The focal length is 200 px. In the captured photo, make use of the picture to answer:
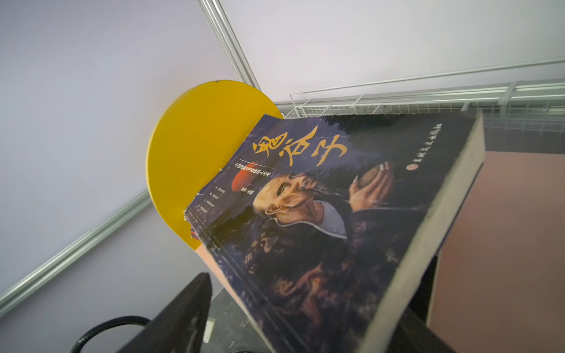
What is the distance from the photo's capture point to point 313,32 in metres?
0.37

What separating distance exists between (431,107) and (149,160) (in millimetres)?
356

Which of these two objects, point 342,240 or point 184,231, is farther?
point 184,231

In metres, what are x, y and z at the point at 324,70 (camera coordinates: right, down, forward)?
(0.087, -0.204, 0.401)

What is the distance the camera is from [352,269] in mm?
76

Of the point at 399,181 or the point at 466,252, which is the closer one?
the point at 399,181

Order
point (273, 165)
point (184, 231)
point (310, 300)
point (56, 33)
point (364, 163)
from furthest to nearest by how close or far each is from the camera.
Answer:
point (56, 33) > point (184, 231) > point (273, 165) > point (364, 163) > point (310, 300)

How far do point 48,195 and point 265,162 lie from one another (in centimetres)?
56.3

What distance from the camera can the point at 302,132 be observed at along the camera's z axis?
6.87 inches

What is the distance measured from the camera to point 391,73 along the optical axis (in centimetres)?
31.1

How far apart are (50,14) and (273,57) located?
447mm

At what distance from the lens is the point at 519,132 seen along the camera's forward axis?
224 millimetres

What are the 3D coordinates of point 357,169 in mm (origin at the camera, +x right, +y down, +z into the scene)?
(41, -4, 109)

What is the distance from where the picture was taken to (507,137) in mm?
233

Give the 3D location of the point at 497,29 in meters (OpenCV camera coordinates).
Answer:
(0.232, -0.149, 0.206)

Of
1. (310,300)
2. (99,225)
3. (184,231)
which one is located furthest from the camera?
(99,225)

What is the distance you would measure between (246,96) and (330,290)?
9.18 inches

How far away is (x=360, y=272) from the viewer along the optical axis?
0.243ft

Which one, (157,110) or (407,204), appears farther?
(157,110)

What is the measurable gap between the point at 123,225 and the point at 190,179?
44.7 cm

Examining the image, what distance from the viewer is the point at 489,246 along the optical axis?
0.12 meters

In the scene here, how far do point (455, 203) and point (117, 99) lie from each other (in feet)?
2.08

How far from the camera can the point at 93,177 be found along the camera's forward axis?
0.48 meters
